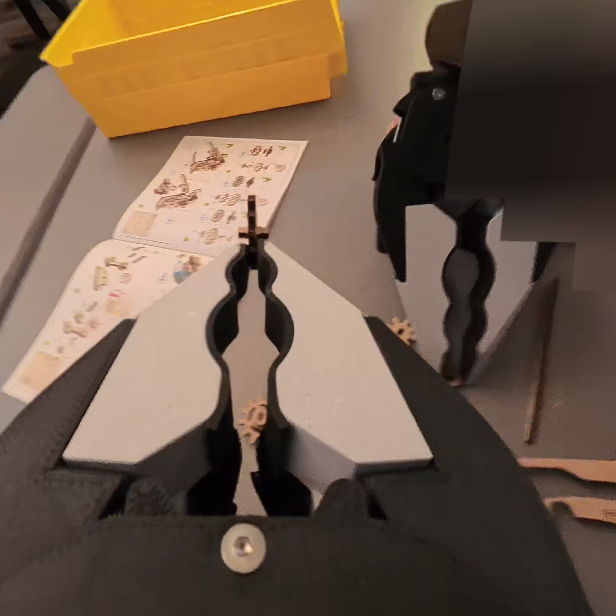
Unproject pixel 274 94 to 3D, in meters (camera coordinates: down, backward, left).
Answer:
(-0.227, -0.389, 0.037)

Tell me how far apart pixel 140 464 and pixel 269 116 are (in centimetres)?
41.2

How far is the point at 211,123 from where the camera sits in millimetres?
409

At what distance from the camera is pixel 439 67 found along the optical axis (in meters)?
0.18

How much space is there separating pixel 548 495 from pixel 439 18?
229 mm

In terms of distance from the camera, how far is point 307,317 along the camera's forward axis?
0.319ft

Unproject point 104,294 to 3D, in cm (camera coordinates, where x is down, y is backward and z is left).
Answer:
(-1.1, -28.7, 16.4)

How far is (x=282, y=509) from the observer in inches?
8.37

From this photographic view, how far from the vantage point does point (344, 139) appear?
36.6 centimetres

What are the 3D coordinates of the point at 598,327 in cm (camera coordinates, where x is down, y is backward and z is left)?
(0.9, -25.1, -16.6)

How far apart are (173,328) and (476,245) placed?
18.4 cm

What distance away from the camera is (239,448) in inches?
9.02

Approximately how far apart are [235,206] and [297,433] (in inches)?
11.43

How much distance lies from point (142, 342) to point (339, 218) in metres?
0.25

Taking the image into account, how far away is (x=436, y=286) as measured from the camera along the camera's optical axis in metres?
0.21

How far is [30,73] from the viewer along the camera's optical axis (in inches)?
84.50

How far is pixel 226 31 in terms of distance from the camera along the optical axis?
32.5 cm

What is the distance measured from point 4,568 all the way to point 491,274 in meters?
0.22
